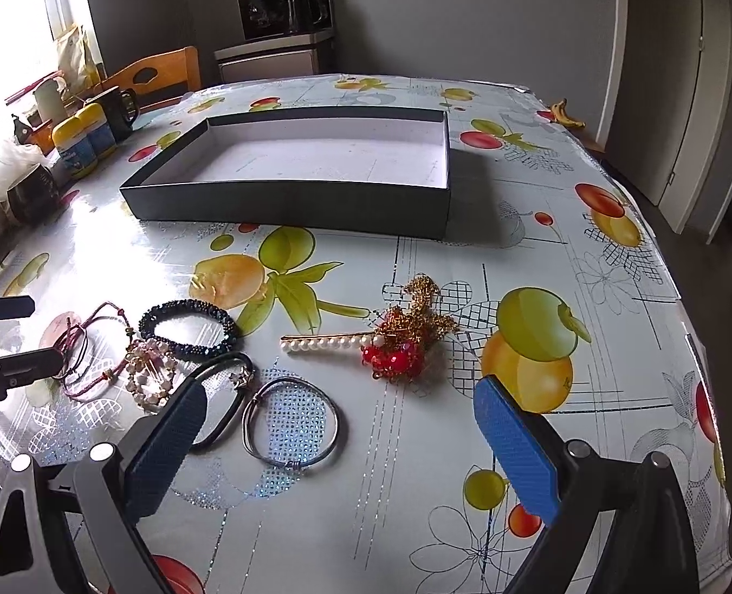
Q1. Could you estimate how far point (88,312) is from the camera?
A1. 195 mm

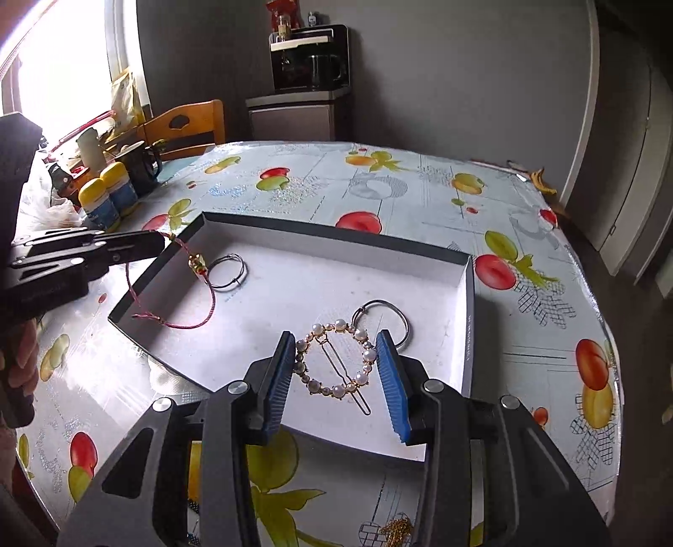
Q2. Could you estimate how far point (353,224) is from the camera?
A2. 304 mm

